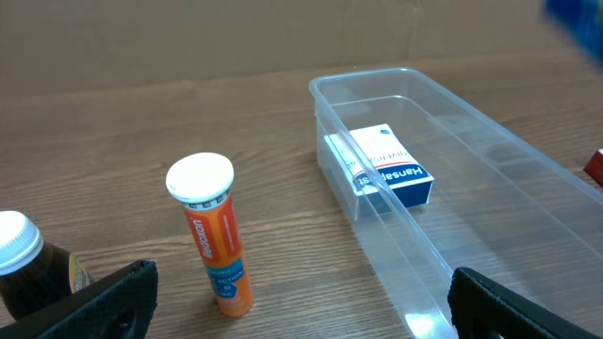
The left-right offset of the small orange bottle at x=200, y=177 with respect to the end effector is five centimetres left.
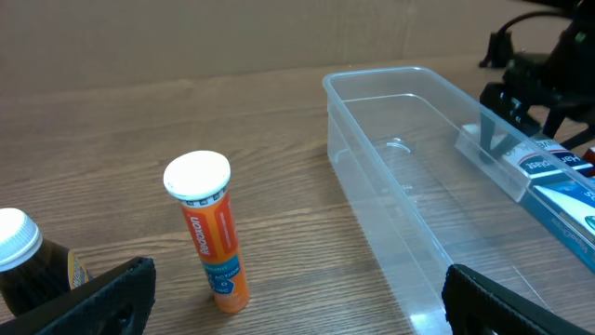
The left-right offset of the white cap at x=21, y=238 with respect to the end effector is fifteen centimetres left.
